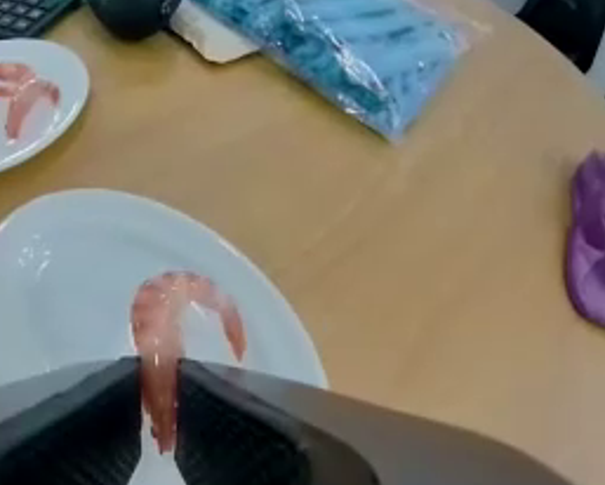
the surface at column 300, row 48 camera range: 10 in
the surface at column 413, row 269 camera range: 8 in
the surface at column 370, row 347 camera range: 7 in
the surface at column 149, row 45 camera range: 10 in
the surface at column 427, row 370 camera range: 7 in
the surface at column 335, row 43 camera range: 10 in
